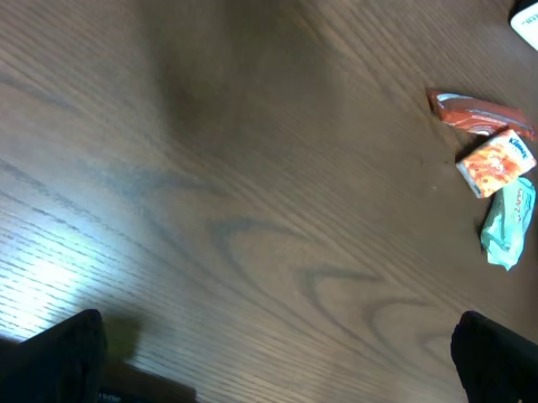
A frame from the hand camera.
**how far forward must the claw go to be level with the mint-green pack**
0.318 m

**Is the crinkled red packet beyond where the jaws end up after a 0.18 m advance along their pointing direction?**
Yes

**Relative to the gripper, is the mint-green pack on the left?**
No

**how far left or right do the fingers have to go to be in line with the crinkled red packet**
Right 0.231 m

